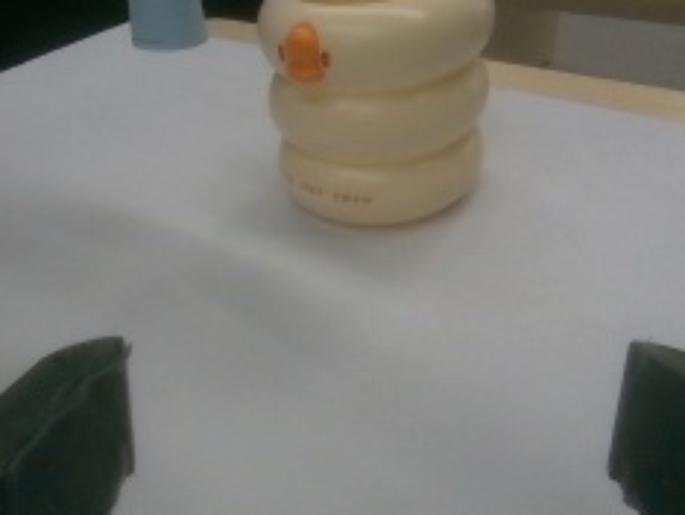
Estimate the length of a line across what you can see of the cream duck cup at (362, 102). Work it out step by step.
Real span ≈ 9.7 cm
Endpoints: (270, 102), (484, 102)
Apparent span = 484 - 270 = 214 px
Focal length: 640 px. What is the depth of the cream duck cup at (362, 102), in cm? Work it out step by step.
Distance = focal length * real span / apparent span = 640 * 9.7 / 214 = 29.0 cm
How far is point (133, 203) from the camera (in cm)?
35.3
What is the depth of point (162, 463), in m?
0.217
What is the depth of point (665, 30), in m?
1.647
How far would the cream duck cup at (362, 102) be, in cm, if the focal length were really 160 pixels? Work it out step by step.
Distance = focal length * real span / apparent span = 160 * 9.7 / 214 = 7.3 cm
